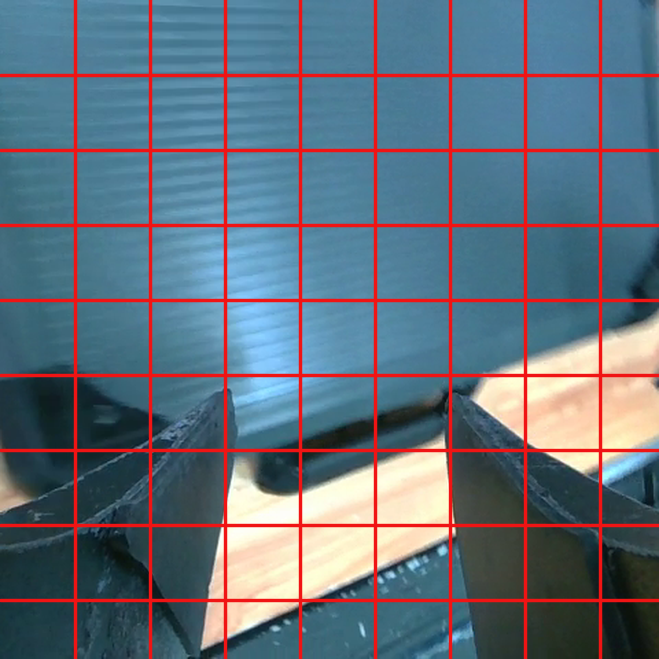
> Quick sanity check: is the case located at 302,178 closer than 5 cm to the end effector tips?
No
